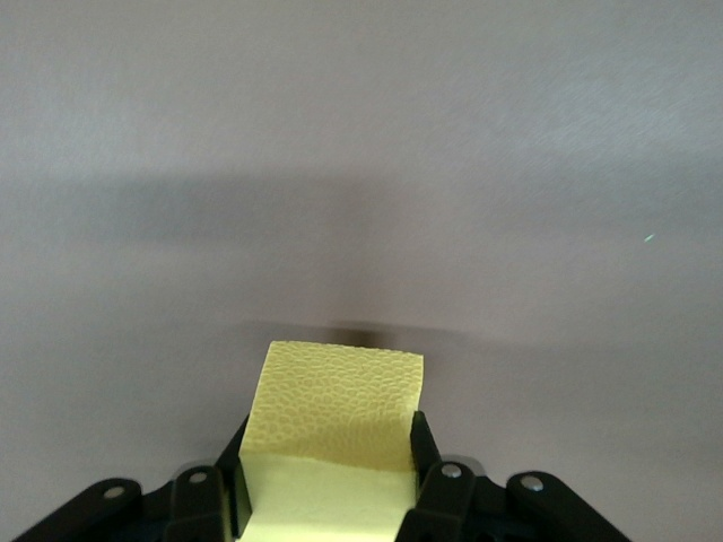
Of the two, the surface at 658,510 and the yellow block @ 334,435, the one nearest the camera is the yellow block @ 334,435.
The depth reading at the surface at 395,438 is 13 centimetres.
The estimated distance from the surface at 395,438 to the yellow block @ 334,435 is 2 centimetres.
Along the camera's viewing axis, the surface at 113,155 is 20 centimetres out.
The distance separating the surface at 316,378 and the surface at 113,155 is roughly 14 centimetres.
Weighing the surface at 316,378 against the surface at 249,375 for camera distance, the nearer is the surface at 316,378.
